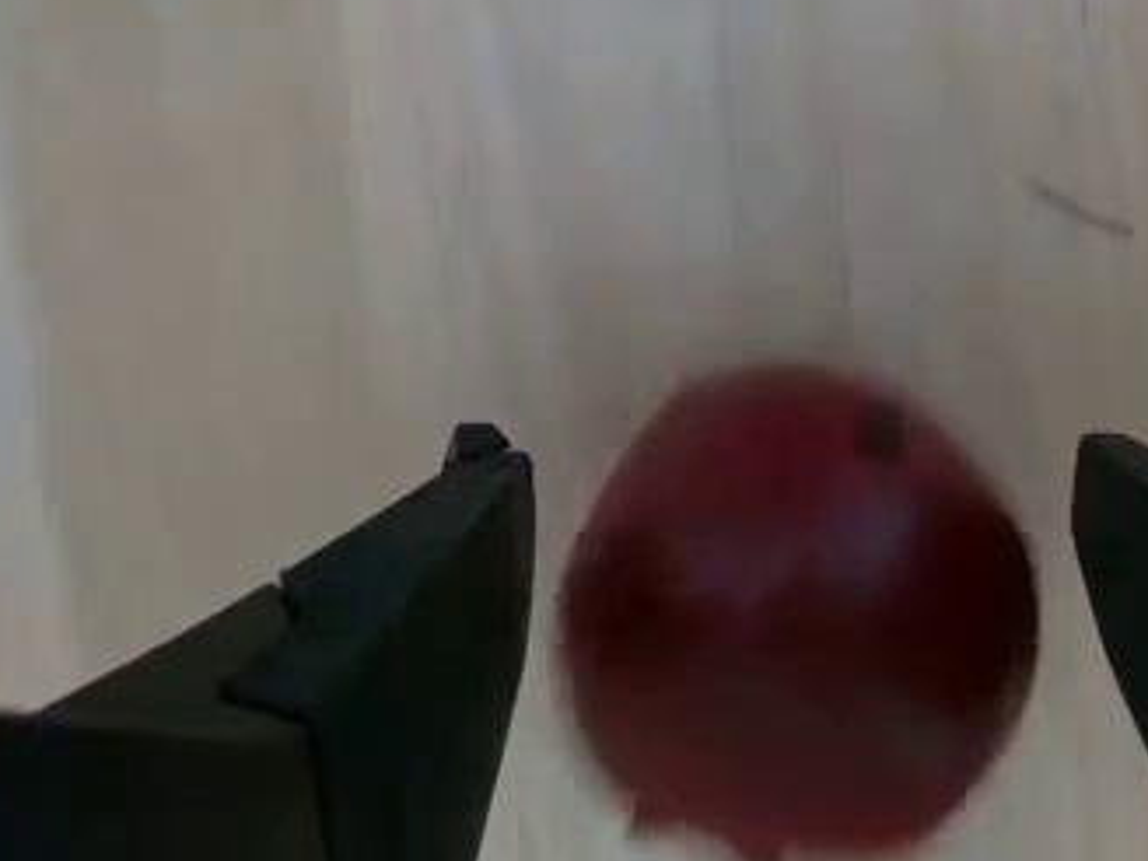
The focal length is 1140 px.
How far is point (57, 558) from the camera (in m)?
0.14
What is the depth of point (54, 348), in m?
0.14
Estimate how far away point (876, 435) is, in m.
0.11
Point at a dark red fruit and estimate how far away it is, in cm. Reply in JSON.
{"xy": [796, 610], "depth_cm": 9.7}
